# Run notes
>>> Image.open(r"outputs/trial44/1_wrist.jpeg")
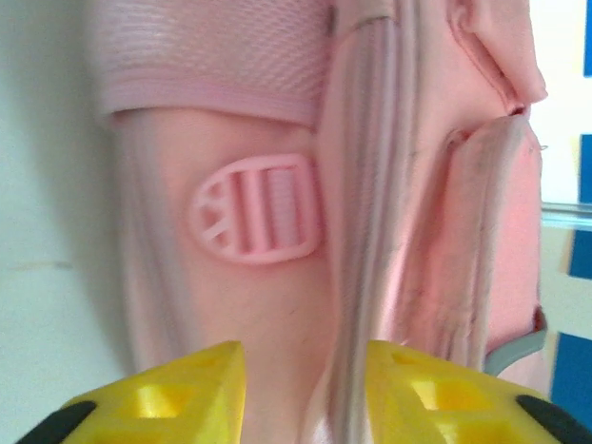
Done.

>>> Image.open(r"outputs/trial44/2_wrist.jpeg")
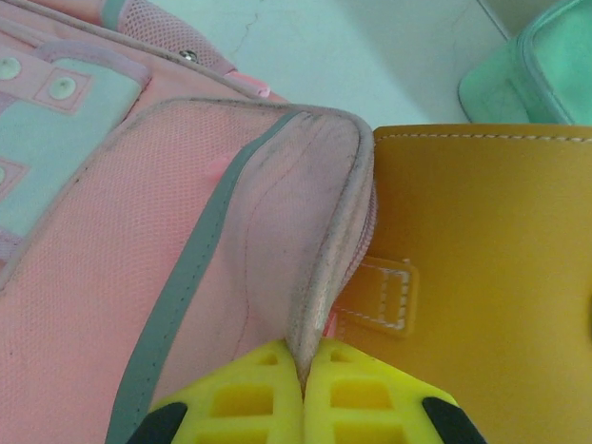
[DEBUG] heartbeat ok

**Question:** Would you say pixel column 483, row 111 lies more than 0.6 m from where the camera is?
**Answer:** No.

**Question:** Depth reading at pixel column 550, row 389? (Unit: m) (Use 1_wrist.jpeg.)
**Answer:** Somewhere near 0.675 m.

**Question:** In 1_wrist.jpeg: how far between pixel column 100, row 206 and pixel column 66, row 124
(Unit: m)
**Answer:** I get 0.033 m.

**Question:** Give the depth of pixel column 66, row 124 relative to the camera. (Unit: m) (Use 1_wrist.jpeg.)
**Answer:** It's roughly 0.136 m from the lens.

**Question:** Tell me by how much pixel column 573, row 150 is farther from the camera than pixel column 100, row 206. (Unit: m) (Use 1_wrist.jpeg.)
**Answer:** I'd say 0.417 m.

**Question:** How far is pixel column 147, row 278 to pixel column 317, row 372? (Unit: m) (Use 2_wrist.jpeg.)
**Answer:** That's roughly 0.125 m.

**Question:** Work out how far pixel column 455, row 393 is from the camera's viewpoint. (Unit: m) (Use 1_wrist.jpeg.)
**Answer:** Approximately 0.071 m.

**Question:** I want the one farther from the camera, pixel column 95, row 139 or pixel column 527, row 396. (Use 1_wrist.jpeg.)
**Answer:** Pixel column 95, row 139 is more distant.

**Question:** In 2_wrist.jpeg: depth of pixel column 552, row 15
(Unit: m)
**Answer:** Estimated at 0.356 m.

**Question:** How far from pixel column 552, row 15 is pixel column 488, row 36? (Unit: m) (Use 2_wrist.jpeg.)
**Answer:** I'd say 0.103 m.

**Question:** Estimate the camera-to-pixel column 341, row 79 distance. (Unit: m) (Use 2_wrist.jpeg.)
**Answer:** About 0.376 m from the camera.

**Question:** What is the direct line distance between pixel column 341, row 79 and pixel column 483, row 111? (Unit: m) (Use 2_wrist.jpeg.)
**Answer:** roughly 0.157 m

